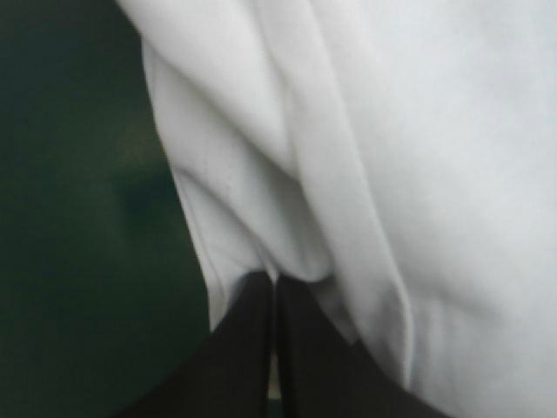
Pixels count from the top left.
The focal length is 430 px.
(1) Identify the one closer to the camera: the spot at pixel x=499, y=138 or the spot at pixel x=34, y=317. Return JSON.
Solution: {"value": "spot at pixel x=499, y=138"}
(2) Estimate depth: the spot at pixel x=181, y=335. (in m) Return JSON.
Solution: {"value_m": 0.112}
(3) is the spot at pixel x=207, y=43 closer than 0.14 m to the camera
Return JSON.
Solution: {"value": true}
